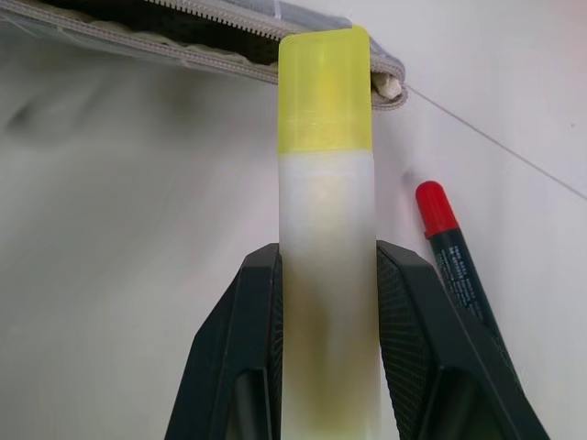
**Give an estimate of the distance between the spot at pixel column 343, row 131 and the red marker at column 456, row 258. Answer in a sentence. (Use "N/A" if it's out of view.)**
The distance is about 145 mm.

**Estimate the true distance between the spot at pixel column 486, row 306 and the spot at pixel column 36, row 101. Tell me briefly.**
About 262 mm.

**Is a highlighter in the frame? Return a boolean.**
True

